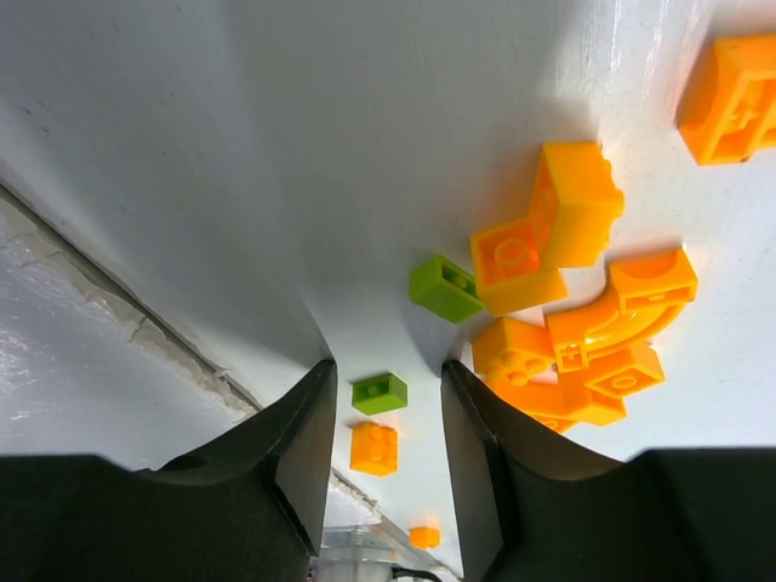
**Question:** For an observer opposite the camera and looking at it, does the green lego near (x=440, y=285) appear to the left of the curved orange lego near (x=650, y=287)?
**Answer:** No.

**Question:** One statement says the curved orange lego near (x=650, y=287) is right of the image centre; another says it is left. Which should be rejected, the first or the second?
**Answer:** The second.

